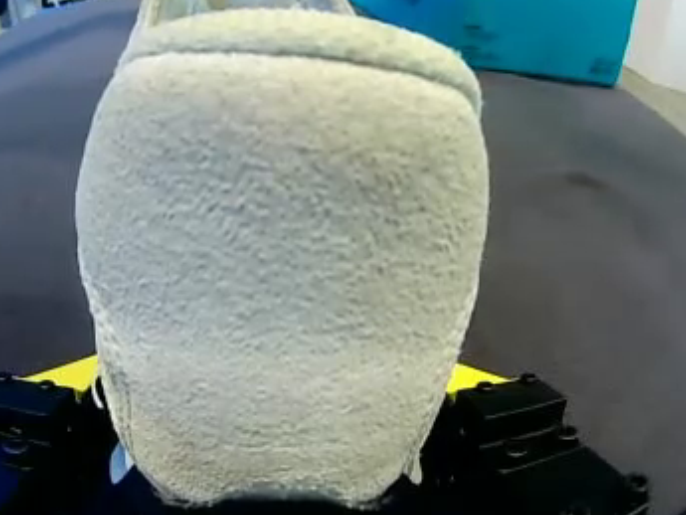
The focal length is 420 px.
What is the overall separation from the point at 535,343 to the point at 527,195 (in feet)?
0.355

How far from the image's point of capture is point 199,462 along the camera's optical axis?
63mm

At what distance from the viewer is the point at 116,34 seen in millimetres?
417

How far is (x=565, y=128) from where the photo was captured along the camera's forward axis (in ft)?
1.053

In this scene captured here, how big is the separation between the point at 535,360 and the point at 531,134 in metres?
0.213

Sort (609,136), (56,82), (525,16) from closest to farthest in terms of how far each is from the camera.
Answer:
(56,82)
(609,136)
(525,16)

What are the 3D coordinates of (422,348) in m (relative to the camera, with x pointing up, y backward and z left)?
(-0.015, -0.066, -0.013)

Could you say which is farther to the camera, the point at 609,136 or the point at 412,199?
the point at 609,136

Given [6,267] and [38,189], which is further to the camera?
[38,189]

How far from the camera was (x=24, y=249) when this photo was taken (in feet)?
0.510

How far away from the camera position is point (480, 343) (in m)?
0.157

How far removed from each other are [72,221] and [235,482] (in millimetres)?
167

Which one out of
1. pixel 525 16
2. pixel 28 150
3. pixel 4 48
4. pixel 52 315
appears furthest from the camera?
pixel 4 48

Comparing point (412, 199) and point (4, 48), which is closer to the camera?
point (412, 199)

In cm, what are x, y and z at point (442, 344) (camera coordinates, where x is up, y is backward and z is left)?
(-1.5, -6.7, -1.7)

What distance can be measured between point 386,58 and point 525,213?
0.195 m

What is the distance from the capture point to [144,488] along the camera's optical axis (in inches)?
2.61

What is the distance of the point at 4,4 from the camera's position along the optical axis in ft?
5.465

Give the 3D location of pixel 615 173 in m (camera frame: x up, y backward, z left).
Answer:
(0.056, -0.274, -0.218)

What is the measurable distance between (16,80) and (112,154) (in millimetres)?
426

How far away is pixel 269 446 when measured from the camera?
6.4 centimetres

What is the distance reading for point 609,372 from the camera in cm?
14.9
